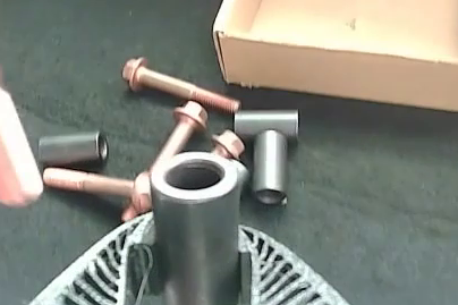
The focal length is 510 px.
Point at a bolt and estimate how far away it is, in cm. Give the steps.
Location: (138, 75)
Edge pixels: (124, 68), (216, 109)
Size in pixels = √((216 - 124)² + (109 - 68)²) = 101 px
Physical size ≈ 6.3 cm
Depth = focal length · physical size / size in pixels = 510 · 6.3 / 101 = 31.8 cm
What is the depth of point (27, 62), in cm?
35.5
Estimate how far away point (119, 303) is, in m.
0.096
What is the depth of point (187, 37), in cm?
34.8
